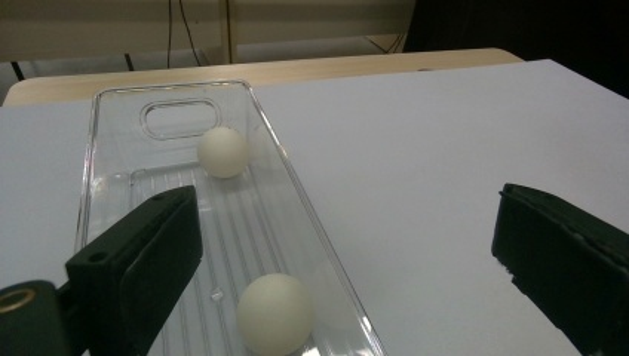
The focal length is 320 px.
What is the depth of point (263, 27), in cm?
140.4
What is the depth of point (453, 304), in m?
0.212
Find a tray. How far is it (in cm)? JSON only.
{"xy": [264, 238], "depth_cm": 23.2}
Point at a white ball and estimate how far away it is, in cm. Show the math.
Position in the image: (273, 312)
Edge pixels: (238, 315), (312, 315)
Span in pixels = 312 − 238 = 74 px
Actual span ≈ 3.7 cm
Distance = focal length × actual span ÷ span in pixels = 320 × 3.7 ÷ 74 = 16.0 cm
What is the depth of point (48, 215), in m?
0.225
